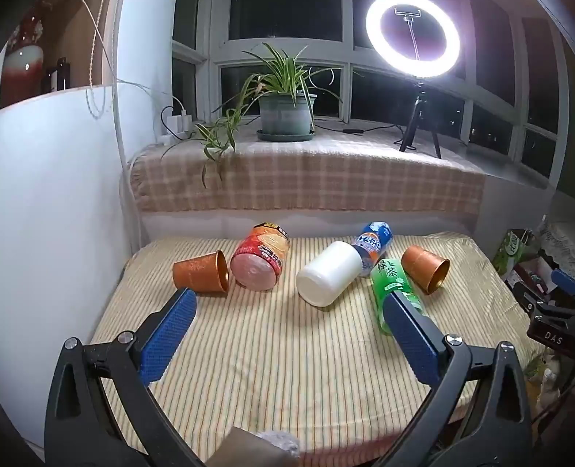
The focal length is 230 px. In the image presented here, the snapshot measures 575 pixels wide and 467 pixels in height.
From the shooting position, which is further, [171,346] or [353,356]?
[353,356]

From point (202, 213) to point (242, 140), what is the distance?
197 mm

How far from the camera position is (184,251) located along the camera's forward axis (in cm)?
46.1

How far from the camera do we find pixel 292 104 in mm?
449

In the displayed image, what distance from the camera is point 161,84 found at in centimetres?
49.4

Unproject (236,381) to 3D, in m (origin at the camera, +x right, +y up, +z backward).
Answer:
(-0.065, -0.189, -0.236)

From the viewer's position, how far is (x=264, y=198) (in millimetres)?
472

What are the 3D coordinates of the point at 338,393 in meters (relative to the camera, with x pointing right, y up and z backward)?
(0.063, -0.198, -0.222)

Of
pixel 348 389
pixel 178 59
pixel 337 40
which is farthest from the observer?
pixel 337 40

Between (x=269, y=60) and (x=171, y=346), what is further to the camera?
(x=269, y=60)

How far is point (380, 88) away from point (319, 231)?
3.286ft

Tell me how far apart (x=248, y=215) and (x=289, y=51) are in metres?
0.920

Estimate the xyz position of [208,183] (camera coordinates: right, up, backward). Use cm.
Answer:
(-16.7, 10.6, -44.9)

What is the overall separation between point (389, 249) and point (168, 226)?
531 millimetres

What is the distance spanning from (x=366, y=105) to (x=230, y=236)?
1026 millimetres

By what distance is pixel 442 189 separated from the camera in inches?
18.19

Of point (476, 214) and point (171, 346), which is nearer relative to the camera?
point (171, 346)

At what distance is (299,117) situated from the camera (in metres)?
0.476

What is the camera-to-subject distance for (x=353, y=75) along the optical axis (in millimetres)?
929

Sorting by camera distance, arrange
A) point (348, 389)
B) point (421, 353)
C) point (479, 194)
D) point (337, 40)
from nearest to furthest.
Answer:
point (421, 353), point (348, 389), point (479, 194), point (337, 40)

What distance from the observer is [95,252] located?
1.096 feet

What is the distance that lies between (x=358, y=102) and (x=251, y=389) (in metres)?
1.265

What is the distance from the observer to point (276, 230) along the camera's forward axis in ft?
1.305
